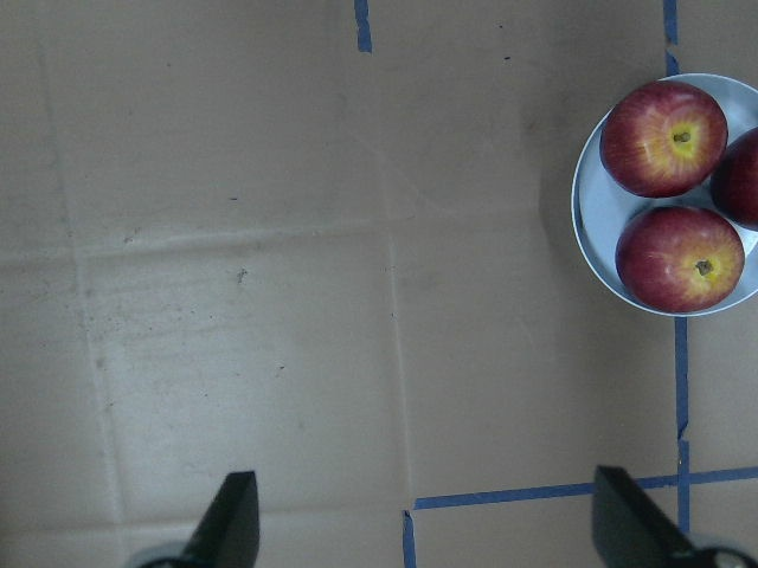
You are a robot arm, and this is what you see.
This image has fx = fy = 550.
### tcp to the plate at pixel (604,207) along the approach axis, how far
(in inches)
About 11.0 inches.

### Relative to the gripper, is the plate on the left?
no

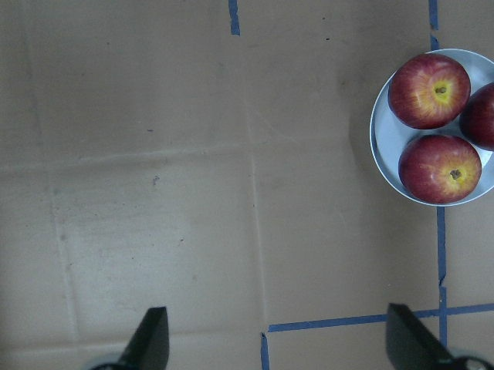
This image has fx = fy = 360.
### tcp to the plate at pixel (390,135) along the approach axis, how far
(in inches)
About 11.1 inches.

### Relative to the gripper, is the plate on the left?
no

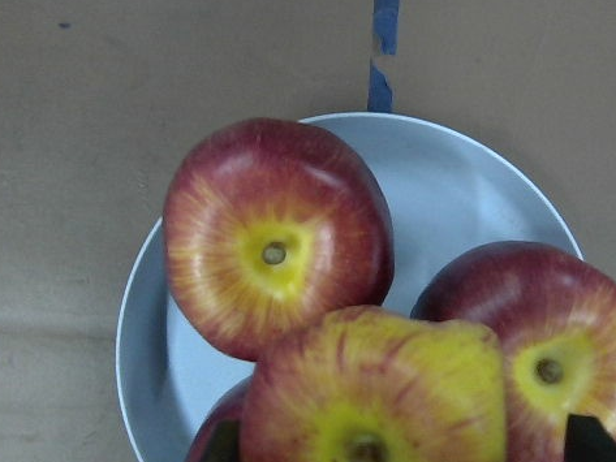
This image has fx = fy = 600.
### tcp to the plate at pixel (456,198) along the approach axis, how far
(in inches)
About 3.8 inches.

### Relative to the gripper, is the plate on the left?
no

